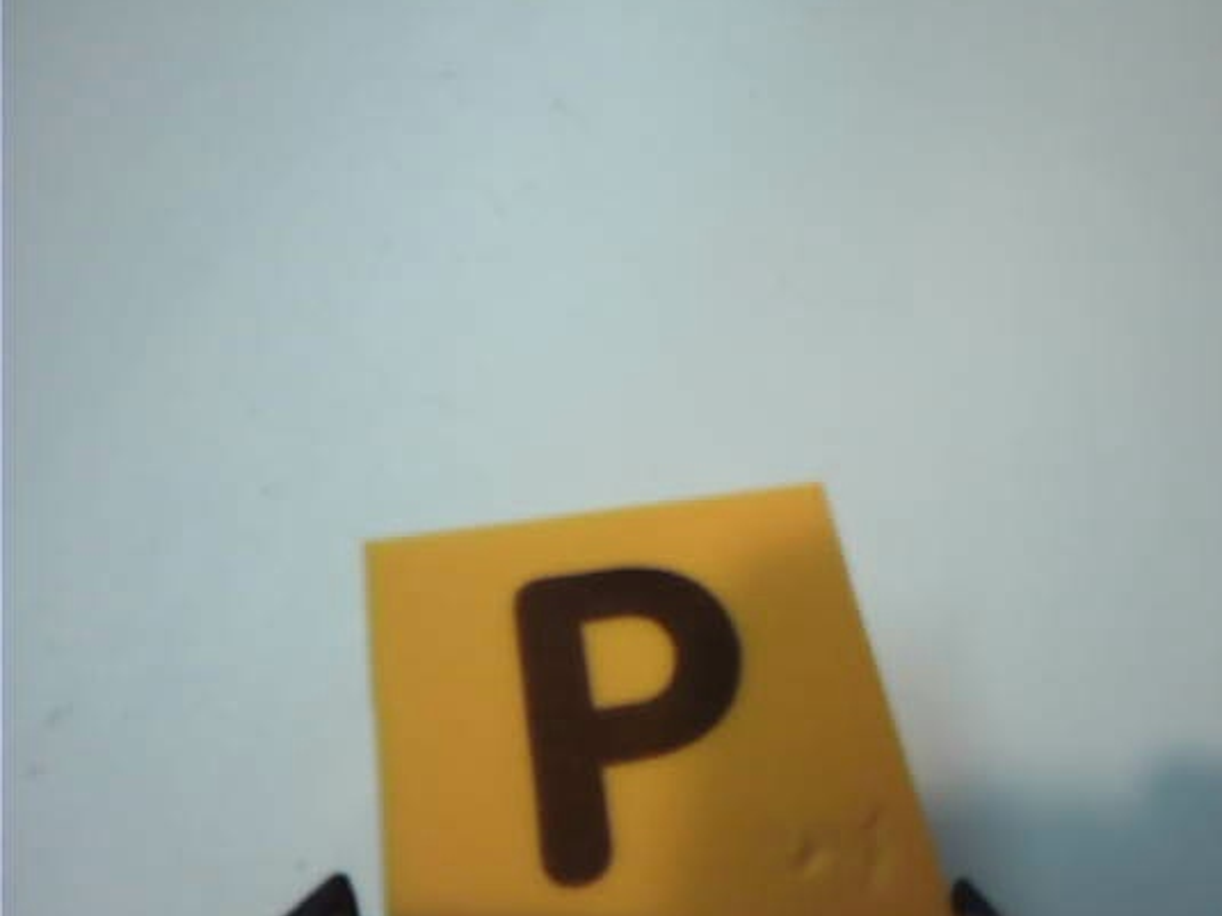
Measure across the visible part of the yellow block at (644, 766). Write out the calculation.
Real size ≈ 4.8 cm
Opposite edges: (385, 800), (895, 734)
Apparent size = √((895 - 385)² + (800 - 734)²) = 514 px
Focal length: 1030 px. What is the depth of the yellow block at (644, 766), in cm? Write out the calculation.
Depth = focal length · real size / apparent size = 1030 · 4.8 / 514 = 9.6 cm
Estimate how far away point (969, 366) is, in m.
0.192
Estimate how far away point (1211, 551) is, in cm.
17.7
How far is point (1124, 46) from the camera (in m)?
0.247
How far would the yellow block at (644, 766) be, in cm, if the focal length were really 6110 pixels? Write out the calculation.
Depth = focal length · real size / apparent size = 6110 · 4.8 / 514 = 57.1 cm
